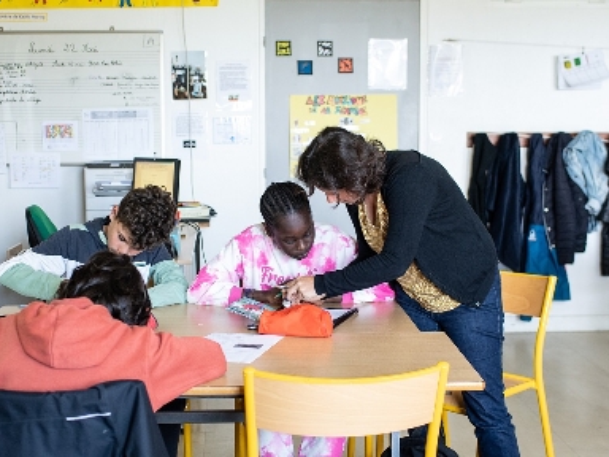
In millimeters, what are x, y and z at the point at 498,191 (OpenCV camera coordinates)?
(1123, -216, 5217)

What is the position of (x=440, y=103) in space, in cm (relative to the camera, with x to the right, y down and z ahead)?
(79, -73, 524)

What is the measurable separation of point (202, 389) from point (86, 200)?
10.7ft

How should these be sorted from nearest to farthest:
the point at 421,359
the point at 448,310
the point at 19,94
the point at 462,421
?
the point at 421,359
the point at 448,310
the point at 462,421
the point at 19,94

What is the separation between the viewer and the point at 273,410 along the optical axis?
1769 millimetres

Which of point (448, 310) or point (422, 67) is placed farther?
point (422, 67)

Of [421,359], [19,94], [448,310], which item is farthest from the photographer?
[19,94]

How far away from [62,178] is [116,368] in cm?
362

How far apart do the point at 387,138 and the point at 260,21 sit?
3.28 ft

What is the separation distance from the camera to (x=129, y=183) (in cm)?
493

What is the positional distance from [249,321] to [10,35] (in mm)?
3248

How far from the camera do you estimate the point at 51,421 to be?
1625mm

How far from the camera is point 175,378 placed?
6.05ft

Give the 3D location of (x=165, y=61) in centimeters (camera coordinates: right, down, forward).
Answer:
(-80, -96, 508)

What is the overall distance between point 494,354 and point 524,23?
3.16 metres

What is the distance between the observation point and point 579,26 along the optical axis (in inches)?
207

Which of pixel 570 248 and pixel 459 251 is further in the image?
pixel 570 248

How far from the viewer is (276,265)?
2815 millimetres

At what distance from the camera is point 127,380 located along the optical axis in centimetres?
167

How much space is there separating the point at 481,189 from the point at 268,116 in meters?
1.30

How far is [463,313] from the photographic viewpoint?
254 centimetres

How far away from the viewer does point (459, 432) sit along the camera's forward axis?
3.58m
